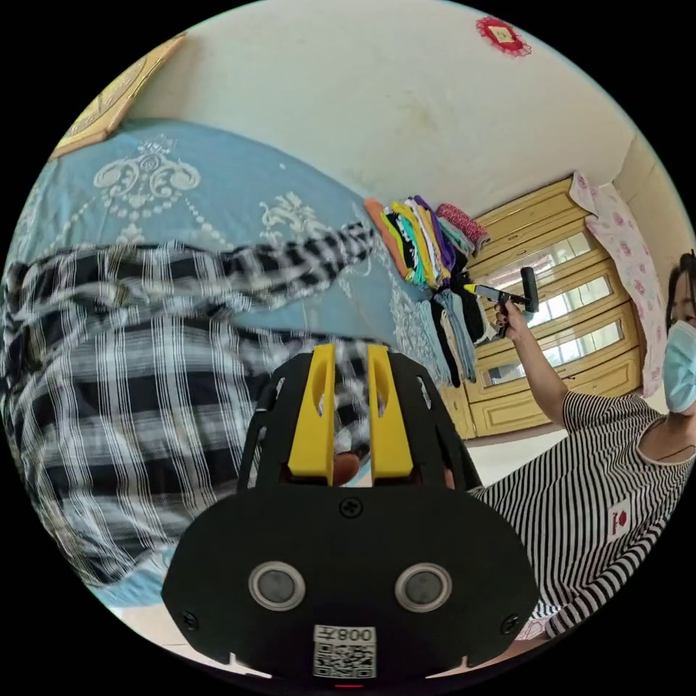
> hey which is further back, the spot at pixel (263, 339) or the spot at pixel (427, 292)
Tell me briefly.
the spot at pixel (427, 292)
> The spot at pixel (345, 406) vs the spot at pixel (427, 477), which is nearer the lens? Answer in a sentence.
Pretty sure it's the spot at pixel (427, 477).
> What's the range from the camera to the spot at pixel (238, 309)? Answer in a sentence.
The spot at pixel (238, 309) sits about 0.301 m away.
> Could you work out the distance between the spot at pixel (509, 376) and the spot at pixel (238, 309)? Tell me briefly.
2.055 m
